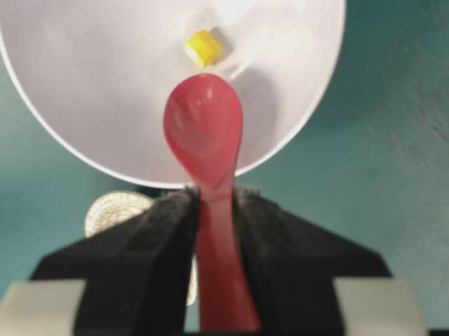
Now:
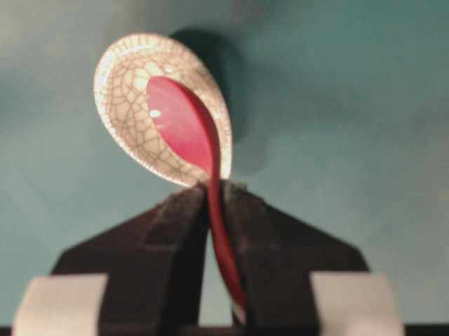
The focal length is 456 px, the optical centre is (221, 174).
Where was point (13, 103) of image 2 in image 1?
[20, 214]
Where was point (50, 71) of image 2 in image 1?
[49, 194]
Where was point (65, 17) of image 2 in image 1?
[59, 156]
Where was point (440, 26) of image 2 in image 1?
[365, 183]
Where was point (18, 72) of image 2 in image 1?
[22, 192]
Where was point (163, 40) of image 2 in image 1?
[139, 198]
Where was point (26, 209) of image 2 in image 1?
hidden
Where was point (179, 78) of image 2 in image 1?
hidden
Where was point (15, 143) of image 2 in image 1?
[23, 243]
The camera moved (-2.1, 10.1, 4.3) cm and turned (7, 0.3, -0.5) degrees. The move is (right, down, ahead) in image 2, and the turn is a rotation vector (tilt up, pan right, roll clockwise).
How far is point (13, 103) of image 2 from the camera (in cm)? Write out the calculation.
Match in image 1: (20, 214)
Lens distortion: small
Corrected for the turn = (20, 214) rotated by (-7, -0.3, 0.5) degrees = (13, 269)
Parallax in y = 269 - 103 = 166 px
Pixels from centre = 269 - 174 = 95 px
Depth = (focal length * move down - pixels from centre * move ahead) / parallax = (456 * 10.1 - 95 * 4.3) / 166 = (4605.6 - 408.5) / 166 = 4197.1 / 166 = 25.3 cm
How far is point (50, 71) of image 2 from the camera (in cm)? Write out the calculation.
Match in image 1: (49, 194)
Lens distortion: small
Corrected for the turn = (49, 194) rotated by (-7, -0.3, 0.5) degrees = (44, 249)
Parallax in y = 249 - 71 = 178 px
Pixels from centre = 249 - 174 = 75 px
Depth = (focal length * move down - pixels from centre * move ahead) / parallax = (456 * 10.1 - 75 * 4.3) / 178 = (4605.6 - 322.5) / 178 = 4283.1 / 178 = 24.1 cm
